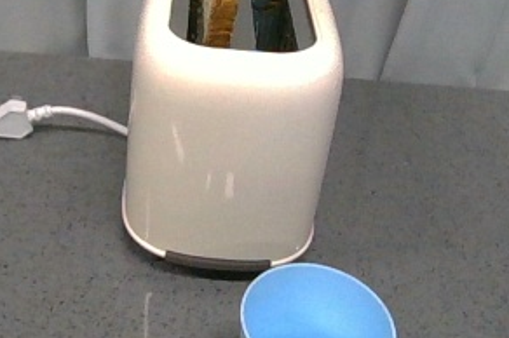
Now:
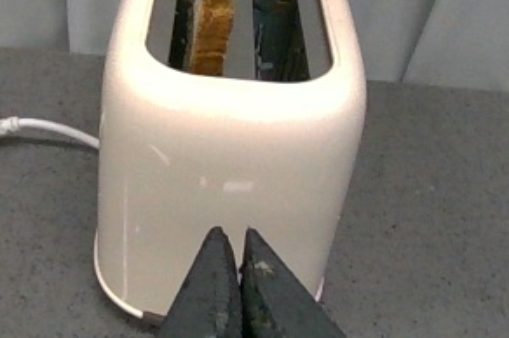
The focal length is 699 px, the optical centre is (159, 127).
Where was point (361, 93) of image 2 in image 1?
[340, 63]
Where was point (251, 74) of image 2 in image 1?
[253, 47]
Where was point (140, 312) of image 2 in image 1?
[163, 252]
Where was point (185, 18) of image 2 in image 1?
[196, 15]
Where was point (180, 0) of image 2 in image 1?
[192, 1]
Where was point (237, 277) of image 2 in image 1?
on the gripper
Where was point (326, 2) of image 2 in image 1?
out of view
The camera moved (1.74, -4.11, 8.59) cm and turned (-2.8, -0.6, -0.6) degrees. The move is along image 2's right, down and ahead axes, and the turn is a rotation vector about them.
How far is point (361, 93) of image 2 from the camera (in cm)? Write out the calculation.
Same point in image 1: (340, 63)
Lens distortion: small
Without the rotation = (340, 63) rotated by (2.8, 0.6, 0.6) degrees = (350, 30)
Shift in y = 30 - 93 = -63 px
Pixels from centre = 30 - 127 = -97 px
Depth = (focal length · move down - pixels from centre · move ahead) / shift = (699 · (-4.11) - (-97) · 8.59) / (-63) = (-2872.89 - (-833.23)) / (-63) = -2039.66 / (-63) = 32.4 cm
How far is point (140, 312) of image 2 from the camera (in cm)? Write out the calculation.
Same point in image 1: (163, 252)
Lens distortion: small
Without the rotation = (163, 252) rotated by (2.8, 0.6, 0.6) degrees = (169, 217)
Shift in y = 217 - 312 = -95 px
Pixels from centre = 217 - 127 = 90 px
Depth = (focal length · move down - pixels from centre · move ahead) / shift = (699 · (-4.11) - 90 · 8.59) / (-95) = (-2872.89 - 773.1) / (-95) = -3645.99 / (-95) = 38.4 cm
